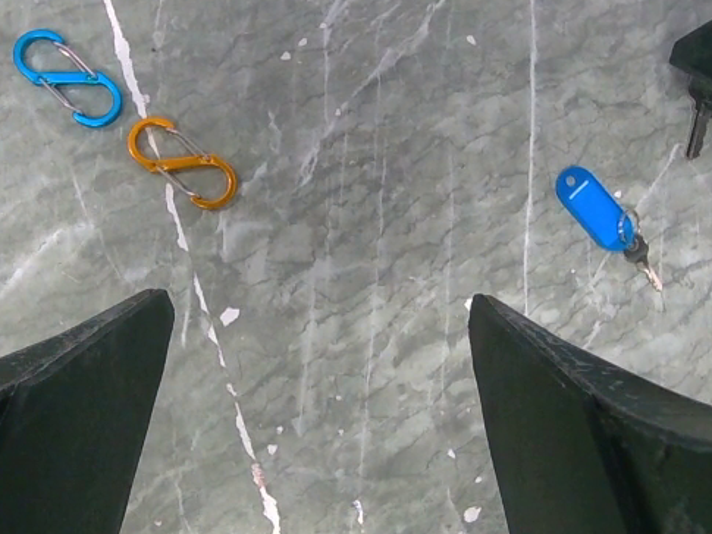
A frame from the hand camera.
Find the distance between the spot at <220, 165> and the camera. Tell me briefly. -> Depth: 248 millimetres.
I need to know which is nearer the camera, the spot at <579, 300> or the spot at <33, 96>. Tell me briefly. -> the spot at <33, 96>
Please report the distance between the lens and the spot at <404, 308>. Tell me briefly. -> Close to 267 millimetres.
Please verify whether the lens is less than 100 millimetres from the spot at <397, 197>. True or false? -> false
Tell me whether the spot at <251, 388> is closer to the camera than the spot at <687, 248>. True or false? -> true
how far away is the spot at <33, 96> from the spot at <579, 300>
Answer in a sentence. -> It's about 267 millimetres.
